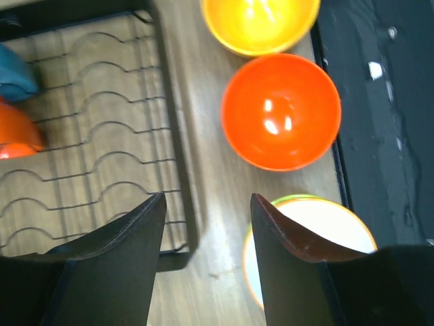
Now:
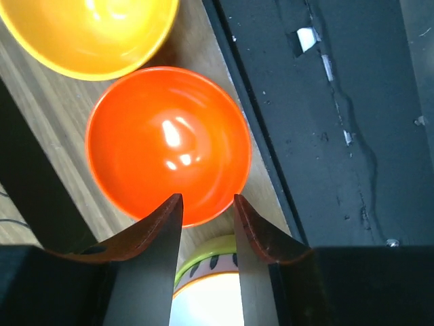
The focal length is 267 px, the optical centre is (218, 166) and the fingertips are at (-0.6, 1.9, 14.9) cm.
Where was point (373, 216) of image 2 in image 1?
[416, 215]
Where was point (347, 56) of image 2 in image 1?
[404, 84]
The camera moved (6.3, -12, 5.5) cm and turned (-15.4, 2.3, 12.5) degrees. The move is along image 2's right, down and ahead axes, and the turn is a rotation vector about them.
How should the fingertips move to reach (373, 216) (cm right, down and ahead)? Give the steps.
In image 1: (416, 215)
Lens distortion: small
Without the rotation = (416, 215) rotated by (15.4, -2.3, -12.5) degrees = (399, 101)
Parallax in y = 101 − 216 = -115 px
Pixels from centre = 101 − 166 = -65 px
Depth = (focal length × move down − pixels from centre × move ahead) ÷ parallax = (267 × (-12) − (-65) × 5.5) ÷ (-115) = (-3204 − (-357.5)) ÷ (-115) = -2846.5 ÷ (-115) = 24.8 cm
Right of the camera ≈ 14.7 cm
Down from the camera ≈ 4.8 cm
Offset = (right, down, depth) − fingertips = (14.7, 4.8, 24.8) − (-0.6, 1.9, 14.9) = (15.3, 2.9, 9.9) cm
Would closing now pinch that exact spot? no
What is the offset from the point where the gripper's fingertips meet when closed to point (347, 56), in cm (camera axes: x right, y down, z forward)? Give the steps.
In image 1: (404, 84)
Lens distortion: small
Without the rotation = (404, 84) rotated by (15.4, -2.3, -12.5) degrees = (382, -45)
Parallax in y = -45 − 56 = -101 px
Pixels from centre = -45 − 166 = -211 px
Depth = (focal length × move down − pixels from centre × move ahead) ÷ parallax = (267 × (-12) − (-211) × 5.5) ÷ (-101) = (-3204 − (-1160.5)) ÷ (-101) = -2043.5 ÷ (-101) = 20.2 cm
Right of the camera ≈ 9.9 cm
Down from the camera ≈ -8.5 cm
Offset = (right, down, depth) − fingertips = (9.9, -8.5, 20.2) − (-0.6, 1.9, 14.9) = (10.5, -10.4, 5.3) cm
Would closing now pinch that exact spot? no
